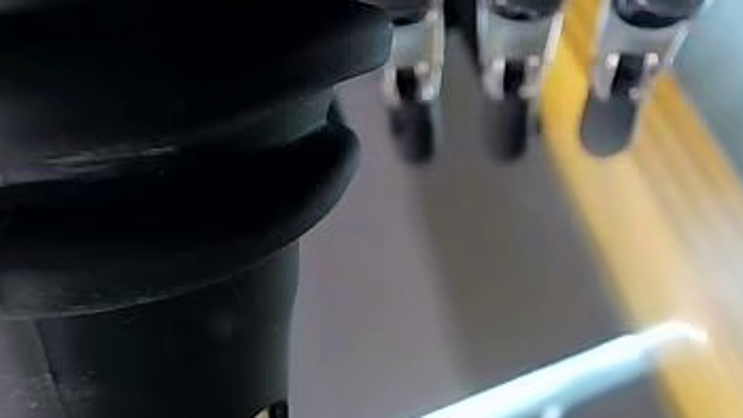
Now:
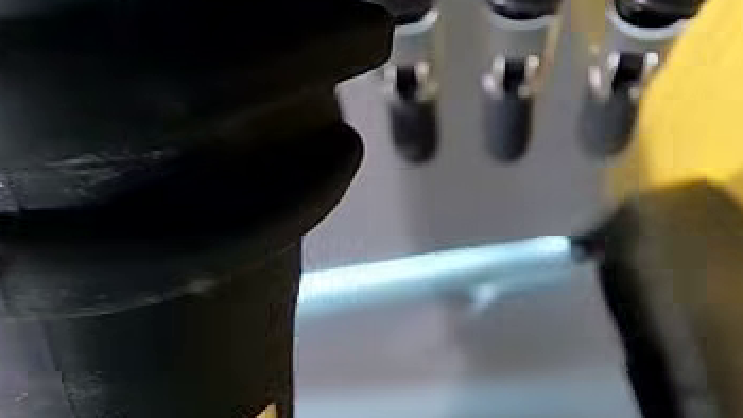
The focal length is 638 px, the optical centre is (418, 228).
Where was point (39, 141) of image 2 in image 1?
on the gripper
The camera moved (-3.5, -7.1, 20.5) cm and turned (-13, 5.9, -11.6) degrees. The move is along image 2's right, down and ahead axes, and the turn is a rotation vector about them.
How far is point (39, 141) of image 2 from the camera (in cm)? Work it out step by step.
Same point in image 1: it moves with the camera, so can't triangulate
Depth by eye ~ 4.9 cm
